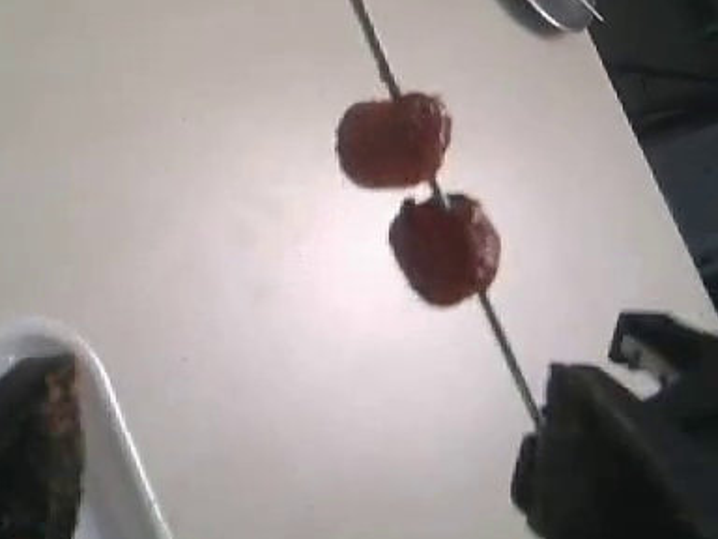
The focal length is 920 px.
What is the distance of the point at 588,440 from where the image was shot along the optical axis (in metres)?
0.107

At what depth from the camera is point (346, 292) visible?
0.451 meters

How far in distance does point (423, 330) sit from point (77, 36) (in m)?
0.236

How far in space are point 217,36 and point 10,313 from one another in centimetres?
18.1

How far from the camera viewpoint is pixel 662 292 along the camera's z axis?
2.540 feet

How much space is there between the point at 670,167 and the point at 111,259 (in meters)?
2.103

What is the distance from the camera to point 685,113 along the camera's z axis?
7.714ft

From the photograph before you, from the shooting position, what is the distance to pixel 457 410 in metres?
0.497

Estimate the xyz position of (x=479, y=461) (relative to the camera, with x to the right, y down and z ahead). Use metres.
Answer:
(0.063, 0.100, 0.502)

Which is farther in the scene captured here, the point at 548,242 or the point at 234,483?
the point at 548,242

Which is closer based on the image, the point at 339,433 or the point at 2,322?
the point at 2,322

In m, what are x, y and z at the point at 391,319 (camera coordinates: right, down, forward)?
(0.017, 0.025, 0.476)

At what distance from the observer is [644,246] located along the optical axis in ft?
2.543

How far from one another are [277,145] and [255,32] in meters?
0.060

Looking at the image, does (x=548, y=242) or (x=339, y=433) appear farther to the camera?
(x=548, y=242)

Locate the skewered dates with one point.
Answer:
(445,251)

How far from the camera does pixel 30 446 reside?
0.100 metres

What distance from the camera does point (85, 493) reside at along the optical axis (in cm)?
31.2
